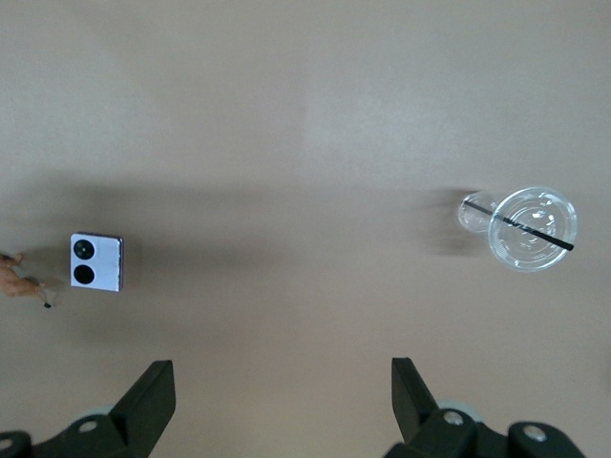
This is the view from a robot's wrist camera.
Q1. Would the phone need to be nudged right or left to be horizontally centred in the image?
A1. right

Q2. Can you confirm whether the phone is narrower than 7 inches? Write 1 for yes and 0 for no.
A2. 1

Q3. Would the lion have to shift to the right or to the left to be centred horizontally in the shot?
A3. right

